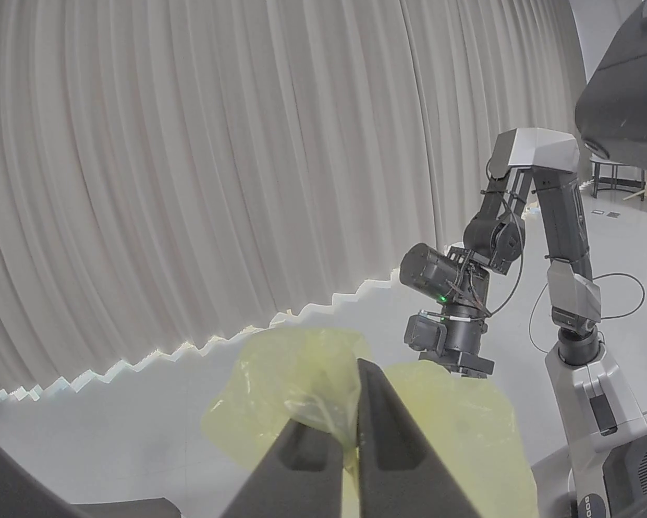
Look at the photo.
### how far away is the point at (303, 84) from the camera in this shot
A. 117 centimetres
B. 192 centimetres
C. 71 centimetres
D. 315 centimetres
A.

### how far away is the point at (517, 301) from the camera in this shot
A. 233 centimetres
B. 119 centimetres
B.

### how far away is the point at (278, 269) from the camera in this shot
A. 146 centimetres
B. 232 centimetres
A.

